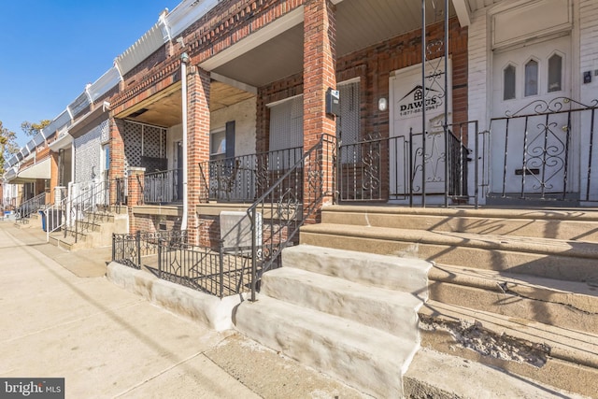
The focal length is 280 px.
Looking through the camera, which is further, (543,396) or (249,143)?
(249,143)

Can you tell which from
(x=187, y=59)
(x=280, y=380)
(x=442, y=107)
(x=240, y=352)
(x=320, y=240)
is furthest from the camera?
(x=187, y=59)

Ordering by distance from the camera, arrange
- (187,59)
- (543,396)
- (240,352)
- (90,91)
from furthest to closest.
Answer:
(90,91) → (187,59) → (240,352) → (543,396)

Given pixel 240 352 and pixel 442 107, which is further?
pixel 442 107

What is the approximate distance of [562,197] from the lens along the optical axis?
12.8 feet

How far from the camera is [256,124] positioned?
7.59 meters

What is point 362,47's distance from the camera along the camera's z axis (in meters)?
5.61

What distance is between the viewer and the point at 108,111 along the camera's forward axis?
935 cm

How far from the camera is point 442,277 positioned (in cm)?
220

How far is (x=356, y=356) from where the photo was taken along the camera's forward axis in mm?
1909

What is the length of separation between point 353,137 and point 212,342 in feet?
15.1

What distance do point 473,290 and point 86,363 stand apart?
10.2 ft

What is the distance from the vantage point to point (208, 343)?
2.59 meters

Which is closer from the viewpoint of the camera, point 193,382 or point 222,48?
point 193,382

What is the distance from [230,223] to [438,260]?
3.58 metres

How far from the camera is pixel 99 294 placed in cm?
395

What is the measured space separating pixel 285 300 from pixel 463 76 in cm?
440

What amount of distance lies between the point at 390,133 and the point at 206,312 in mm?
4272

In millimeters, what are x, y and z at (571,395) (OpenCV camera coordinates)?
(1442, 1039, 1504)

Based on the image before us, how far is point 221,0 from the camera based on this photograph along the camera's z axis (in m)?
5.80

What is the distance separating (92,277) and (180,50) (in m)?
5.03

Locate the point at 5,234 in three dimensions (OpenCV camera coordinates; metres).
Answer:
(-11.58, 1.36, 11.20)

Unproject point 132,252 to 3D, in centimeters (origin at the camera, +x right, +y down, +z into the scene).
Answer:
(-270, 86, 461)
